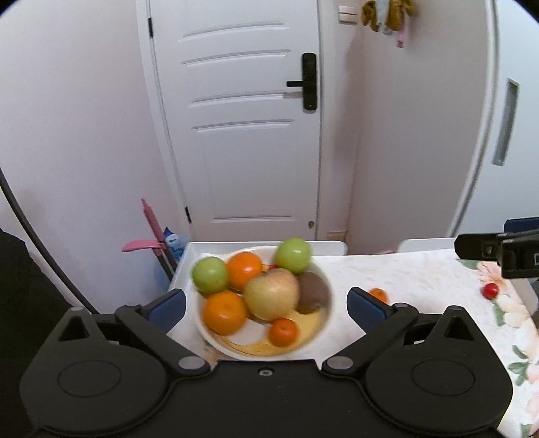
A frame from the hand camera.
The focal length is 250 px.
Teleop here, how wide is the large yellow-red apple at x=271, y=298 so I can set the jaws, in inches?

Roughly 3 inches

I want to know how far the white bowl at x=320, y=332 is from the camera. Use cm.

Roughly 29 centimetres

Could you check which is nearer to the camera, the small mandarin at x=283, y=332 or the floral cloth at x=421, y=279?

The small mandarin

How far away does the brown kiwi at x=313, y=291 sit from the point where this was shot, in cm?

Roughly 33 centimetres

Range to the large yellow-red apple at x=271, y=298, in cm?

Roughly 29 centimetres

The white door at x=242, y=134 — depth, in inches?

Roughly 45 inches

